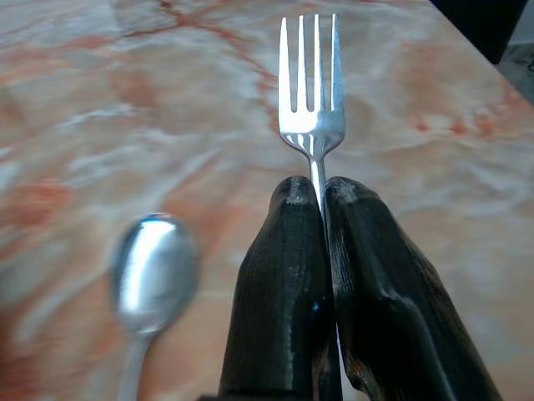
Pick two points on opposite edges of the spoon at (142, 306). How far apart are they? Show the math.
Actual size ≈ 3.0 cm
Edges: (115, 308), (186, 305)
Apparent size = sqrt((186 - 115)^2 + (308 - 305)^2) = 71 px
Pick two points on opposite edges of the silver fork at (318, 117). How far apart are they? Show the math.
Actual size ≈ 2.4 cm
Edges: (279, 117), (344, 117)
Apparent size = 344 - 279 = 65 px
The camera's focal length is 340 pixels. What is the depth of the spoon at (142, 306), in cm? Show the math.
Distance = focal length * actual size / apparent size = 340 * 3.0 / 71 = 14.4 cm
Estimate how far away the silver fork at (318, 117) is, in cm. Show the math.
Distance = focal length * actual size / apparent size = 340 * 2.4 / 65 = 12.6 cm
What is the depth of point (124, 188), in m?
0.217
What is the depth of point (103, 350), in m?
0.141
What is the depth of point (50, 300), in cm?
16.3
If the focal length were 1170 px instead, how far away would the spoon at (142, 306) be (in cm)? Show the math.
Distance = focal length * actual size / apparent size = 1170 * 3.0 / 71 = 49.4 cm
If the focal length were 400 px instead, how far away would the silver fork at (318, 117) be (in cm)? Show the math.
Distance = focal length * actual size / apparent size = 400 * 2.4 / 65 = 14.8 cm
